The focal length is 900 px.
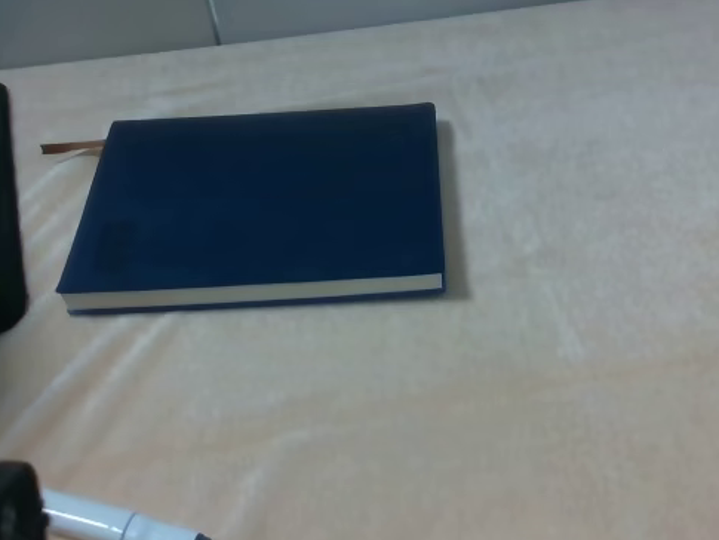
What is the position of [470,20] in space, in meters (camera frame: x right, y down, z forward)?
(0.082, -0.185, 0.677)

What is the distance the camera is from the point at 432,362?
45.4 cm

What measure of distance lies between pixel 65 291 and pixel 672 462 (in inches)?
12.51

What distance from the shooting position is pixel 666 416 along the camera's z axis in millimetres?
420

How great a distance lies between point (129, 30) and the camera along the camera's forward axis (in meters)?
0.681

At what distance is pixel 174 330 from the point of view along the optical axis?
19.09 inches

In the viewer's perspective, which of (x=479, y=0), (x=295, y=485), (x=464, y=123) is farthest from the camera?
(x=479, y=0)

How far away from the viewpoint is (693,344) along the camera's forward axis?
44.8cm

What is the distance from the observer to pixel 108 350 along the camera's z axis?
0.479 meters

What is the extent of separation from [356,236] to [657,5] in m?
0.326

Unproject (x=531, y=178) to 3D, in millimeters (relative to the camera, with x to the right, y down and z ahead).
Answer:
(104, -55, 548)

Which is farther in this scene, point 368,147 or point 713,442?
point 368,147

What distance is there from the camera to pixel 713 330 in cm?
45.4

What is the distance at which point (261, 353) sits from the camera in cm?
46.8

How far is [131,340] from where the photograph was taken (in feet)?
1.584

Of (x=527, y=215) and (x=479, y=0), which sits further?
(x=479, y=0)

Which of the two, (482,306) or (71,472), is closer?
(71,472)

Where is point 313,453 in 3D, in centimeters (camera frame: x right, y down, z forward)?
(-2.2, 8.6, 42.2)

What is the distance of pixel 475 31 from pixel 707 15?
164mm

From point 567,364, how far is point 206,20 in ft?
1.289

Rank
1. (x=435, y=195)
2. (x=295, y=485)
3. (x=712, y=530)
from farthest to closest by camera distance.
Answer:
(x=435, y=195) > (x=295, y=485) > (x=712, y=530)

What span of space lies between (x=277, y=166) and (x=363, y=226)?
3.06 inches

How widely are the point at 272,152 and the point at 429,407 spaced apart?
207 millimetres
